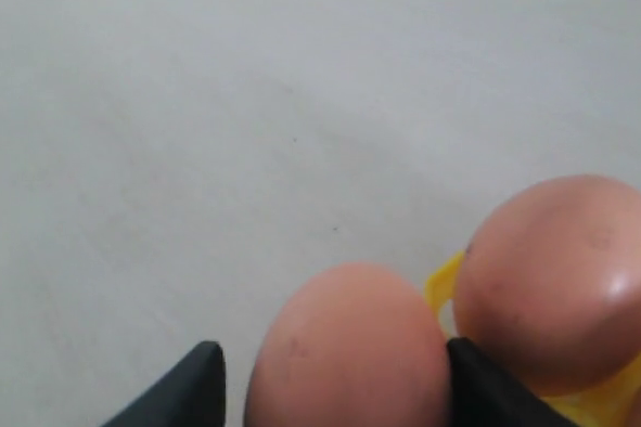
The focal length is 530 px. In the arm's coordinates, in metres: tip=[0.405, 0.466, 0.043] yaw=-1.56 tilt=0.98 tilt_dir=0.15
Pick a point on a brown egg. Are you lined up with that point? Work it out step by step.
Brown egg: at (346, 399)
Spot straight below the gripper: (336, 377)
Error right in the picture ≈ 0.006 m
Error up in the picture ≈ -0.013 m
Picture right, in the arm's axes = (cos(yaw), sin(yaw)) = (cos(-1.56), sin(-1.56)) = (0.011, -1.000)
Picture up, in the arm's axes = (-sin(yaw), cos(yaw)) = (1.000, 0.011)
Move = error right × picture right + error up × picture up = 0.006 × (0.011, -1.000) + (-0.013) × (1.000, 0.011) = (-0.013, -0.006) m
Goal = tip + move = (0.405, 0.466) + (-0.013, -0.006) = (0.392, 0.460) m
Distance to move = √((-0.013)² + (-0.006)²) = 0.014 m
Lined up (within 0.02 m)? 0.014 < 0.02, so yes
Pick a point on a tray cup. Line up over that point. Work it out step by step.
Tray cup: at (601, 404)
Spot straight below the gripper: (336, 377)
Error right in the picture ≈ 0.062 m
Error up in the picture ≈ 0.000 m
Picture right, in the arm's axes = (cos(yaw), sin(yaw)) = (cos(-1.56), sin(-1.56)) = (0.011, -1.000)
Picture up, in the arm's axes = (-sin(yaw), cos(yaw)) = (1.000, 0.011)
Move = error right × picture right + error up × picture up = 0.062 × (0.011, -1.000) + 0.000 × (1.000, 0.011) = (0.001, -0.062) m
Goal = tip + move = (0.405, 0.466) + (0.001, -0.062) = (0.406, 0.404) m
Distance to move = √(0.001² + (-0.062)²) = 0.062 m
Lined up to begin with (within 0.02 m)? 0.062 ≥ 0.02, so no
